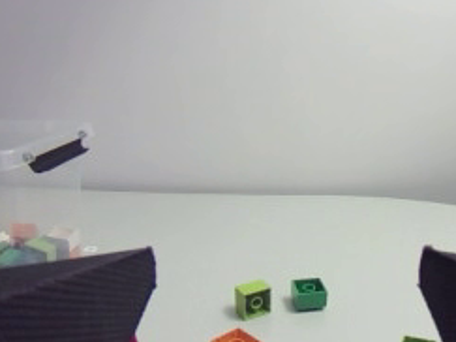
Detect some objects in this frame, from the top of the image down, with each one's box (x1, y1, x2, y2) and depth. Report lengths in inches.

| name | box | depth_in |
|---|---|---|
| lime green toy block | [291, 278, 327, 312] | 16.3 |
| lime green toy block | [235, 280, 270, 319] | 15.8 |

